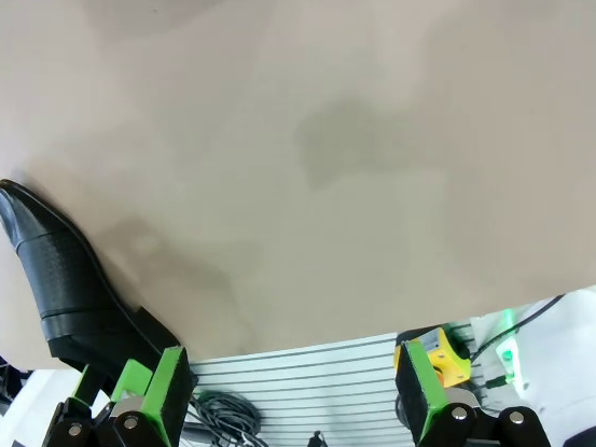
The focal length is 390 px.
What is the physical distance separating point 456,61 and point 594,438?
348 mm

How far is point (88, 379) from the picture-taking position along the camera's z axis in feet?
1.046

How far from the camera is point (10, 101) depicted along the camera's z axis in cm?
27.3

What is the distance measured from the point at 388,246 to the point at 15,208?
33.3cm

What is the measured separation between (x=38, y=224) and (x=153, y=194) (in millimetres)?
129

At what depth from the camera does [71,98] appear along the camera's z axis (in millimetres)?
259

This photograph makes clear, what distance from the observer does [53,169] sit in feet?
1.001

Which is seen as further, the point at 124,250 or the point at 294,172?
the point at 124,250

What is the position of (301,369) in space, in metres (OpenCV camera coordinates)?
(0.006, 0.238, 0.606)

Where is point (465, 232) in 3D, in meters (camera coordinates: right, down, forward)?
(0.113, 0.005, 0.248)

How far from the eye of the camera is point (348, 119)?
226 millimetres

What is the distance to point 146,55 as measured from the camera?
0.752 ft

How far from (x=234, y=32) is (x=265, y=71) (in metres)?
0.031

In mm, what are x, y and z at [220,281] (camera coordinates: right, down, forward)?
(-67, 50, 329)

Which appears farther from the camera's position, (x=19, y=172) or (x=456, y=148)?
(x=19, y=172)

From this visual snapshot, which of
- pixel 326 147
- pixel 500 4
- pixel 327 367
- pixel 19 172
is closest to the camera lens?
pixel 500 4

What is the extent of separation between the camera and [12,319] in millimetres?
514

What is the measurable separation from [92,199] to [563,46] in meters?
0.369

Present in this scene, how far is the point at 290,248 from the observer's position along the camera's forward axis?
0.954ft

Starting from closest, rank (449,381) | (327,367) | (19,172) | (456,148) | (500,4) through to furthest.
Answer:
(500,4) → (456,148) → (19,172) → (449,381) → (327,367)

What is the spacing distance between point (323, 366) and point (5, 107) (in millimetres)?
552

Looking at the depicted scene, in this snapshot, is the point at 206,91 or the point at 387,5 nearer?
the point at 387,5

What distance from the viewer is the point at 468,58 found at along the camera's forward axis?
189mm
